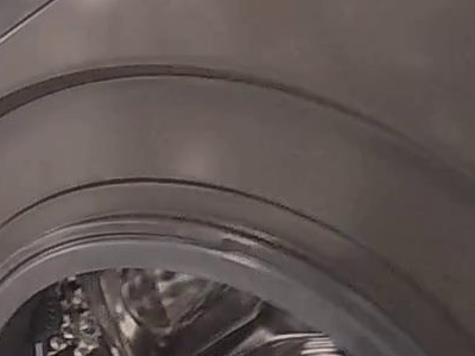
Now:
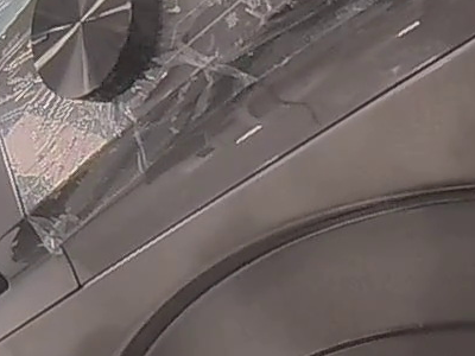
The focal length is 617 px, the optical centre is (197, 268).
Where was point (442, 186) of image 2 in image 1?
[106, 68]
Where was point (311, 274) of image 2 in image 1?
[26, 138]
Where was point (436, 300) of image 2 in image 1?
[112, 160]
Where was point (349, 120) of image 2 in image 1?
[42, 14]
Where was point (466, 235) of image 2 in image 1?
[128, 107]
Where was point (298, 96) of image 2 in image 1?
out of view
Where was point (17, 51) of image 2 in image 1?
out of view
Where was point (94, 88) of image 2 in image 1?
out of view
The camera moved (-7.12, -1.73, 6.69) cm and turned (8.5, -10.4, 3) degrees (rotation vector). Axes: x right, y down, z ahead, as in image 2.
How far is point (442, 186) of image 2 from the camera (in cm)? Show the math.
Match in image 1: (106, 68)
Lens distortion: too large to triangulate
Depth ≈ 18.3 cm
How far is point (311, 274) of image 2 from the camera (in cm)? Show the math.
Match in image 1: (26, 138)
Lens distortion: too large to triangulate
Depth ≈ 22.5 cm
